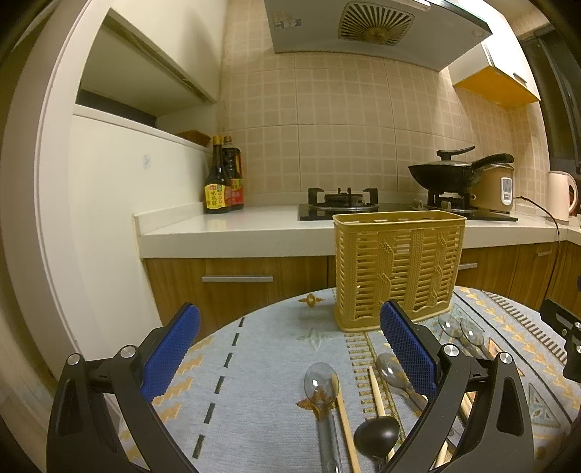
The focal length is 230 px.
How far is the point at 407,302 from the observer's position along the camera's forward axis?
261mm

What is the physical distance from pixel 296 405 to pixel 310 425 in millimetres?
28

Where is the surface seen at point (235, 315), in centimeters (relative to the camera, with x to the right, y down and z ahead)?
(-11.8, 16.6, 44.8)

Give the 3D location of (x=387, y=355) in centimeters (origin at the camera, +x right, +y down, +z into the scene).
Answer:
(11.3, 13.8, 21.9)

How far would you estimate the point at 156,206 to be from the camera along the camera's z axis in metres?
0.484

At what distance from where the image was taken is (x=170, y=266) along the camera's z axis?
0.425 meters

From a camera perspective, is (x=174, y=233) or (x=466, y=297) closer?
(x=466, y=297)

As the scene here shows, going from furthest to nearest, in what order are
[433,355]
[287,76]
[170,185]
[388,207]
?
[287,76] → [388,207] → [170,185] → [433,355]

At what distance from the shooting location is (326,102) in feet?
2.887

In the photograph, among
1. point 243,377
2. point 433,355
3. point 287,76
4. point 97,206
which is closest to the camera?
point 433,355

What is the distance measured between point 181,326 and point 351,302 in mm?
222

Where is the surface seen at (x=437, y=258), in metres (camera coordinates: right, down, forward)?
(0.191, 0.027, 0.248)

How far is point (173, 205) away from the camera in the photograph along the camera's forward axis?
0.566 m

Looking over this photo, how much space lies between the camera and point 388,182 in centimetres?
94.4

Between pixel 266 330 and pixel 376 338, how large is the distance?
150 millimetres

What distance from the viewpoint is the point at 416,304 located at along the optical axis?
0.863ft

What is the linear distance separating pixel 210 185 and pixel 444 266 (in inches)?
27.17

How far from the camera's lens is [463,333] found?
0.216m

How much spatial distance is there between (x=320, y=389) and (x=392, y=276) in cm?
15.5

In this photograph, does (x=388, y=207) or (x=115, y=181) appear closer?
(x=115, y=181)

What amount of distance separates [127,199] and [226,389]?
0.404 meters

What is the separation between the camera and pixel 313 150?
0.931 metres

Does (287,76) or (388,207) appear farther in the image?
(287,76)
